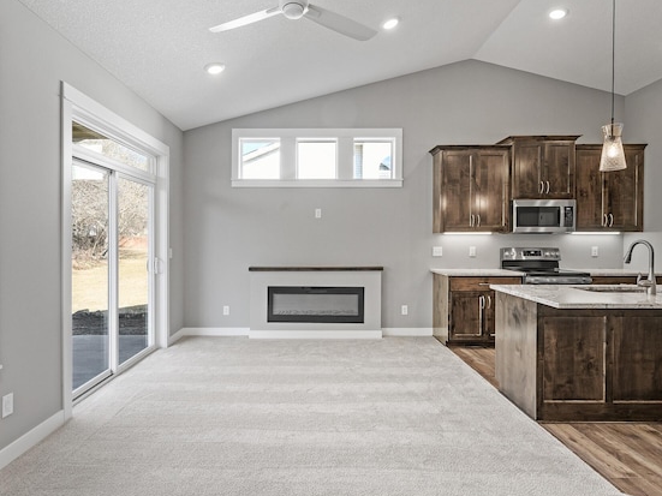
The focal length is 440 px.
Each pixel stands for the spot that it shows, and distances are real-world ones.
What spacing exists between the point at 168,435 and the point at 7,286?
131 centimetres

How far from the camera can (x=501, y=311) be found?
12.2 ft

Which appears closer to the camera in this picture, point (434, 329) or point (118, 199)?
point (118, 199)

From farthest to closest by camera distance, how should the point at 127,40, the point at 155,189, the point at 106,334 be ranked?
the point at 155,189 > the point at 106,334 > the point at 127,40

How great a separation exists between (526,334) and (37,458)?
325cm

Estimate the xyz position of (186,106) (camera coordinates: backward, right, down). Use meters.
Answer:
(-4.85, -1.63, -1.60)

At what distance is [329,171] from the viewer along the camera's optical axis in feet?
19.2

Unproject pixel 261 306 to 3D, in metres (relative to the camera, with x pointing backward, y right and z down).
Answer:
(-5.59, -0.90, 0.76)

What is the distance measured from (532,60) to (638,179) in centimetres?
194

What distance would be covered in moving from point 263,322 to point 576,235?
4228 millimetres

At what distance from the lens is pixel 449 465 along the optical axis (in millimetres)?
2445

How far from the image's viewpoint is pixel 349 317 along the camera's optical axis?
5.65 metres

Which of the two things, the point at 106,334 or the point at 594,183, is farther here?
the point at 594,183

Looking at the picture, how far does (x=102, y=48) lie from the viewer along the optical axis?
322cm

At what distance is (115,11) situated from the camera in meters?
2.85

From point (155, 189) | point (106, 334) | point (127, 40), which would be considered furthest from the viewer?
point (155, 189)

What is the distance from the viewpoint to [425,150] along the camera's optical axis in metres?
5.80

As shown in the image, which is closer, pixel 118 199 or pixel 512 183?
pixel 118 199

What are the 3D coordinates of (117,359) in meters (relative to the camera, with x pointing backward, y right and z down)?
(-4.00, -2.00, 1.04)

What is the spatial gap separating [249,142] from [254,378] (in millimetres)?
3255

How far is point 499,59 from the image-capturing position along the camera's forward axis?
5658mm

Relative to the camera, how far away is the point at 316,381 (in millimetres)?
3889

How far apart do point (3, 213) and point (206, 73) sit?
94.3 inches
